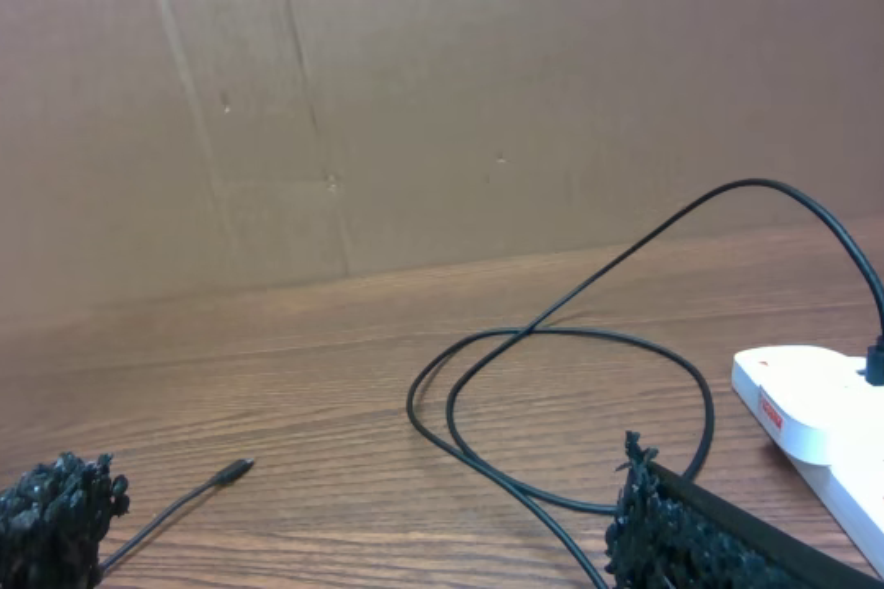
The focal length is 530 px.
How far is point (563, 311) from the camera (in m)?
0.48
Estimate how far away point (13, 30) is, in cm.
60.6
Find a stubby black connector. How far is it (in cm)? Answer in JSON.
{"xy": [883, 352], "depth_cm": 26.8}
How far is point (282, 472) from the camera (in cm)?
37.4
